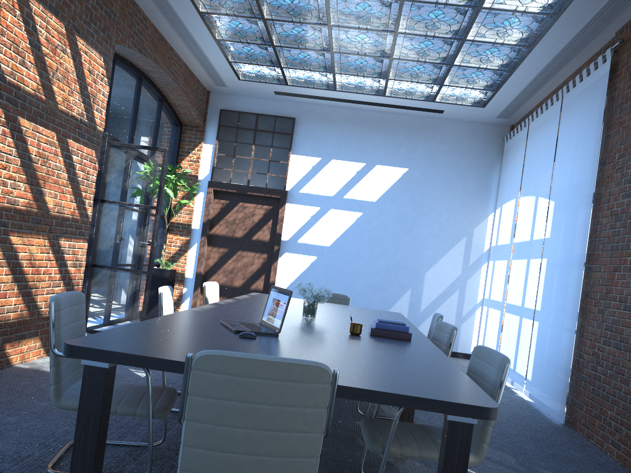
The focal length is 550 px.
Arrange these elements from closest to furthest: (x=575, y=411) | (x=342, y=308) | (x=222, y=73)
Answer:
(x=575, y=411) → (x=342, y=308) → (x=222, y=73)

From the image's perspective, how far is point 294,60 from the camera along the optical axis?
7551mm

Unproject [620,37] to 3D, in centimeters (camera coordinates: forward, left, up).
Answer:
(542, -303, 219)

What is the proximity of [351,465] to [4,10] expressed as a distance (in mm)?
4189

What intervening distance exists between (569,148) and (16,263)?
19.0 feet

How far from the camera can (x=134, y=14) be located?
6.35 metres

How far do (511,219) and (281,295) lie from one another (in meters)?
5.76

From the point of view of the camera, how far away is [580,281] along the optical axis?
17.8 ft

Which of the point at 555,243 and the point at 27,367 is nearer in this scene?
the point at 27,367

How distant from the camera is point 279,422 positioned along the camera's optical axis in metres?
1.97

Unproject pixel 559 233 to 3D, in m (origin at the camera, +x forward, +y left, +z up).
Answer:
(6.14, -2.74, 0.28)

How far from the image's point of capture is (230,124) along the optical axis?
31.2 feet

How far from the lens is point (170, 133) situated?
9.29m

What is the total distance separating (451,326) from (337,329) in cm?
98

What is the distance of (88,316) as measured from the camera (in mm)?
6981

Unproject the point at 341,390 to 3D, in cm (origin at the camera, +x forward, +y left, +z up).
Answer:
(215, -10, -52)

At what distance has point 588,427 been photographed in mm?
4986

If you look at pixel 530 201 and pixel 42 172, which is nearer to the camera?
pixel 42 172

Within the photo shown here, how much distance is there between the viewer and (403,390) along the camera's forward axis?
7.25 ft

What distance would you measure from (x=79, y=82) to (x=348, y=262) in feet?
17.3

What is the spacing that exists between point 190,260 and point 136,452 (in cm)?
648

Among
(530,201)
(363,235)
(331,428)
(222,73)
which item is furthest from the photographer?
(363,235)
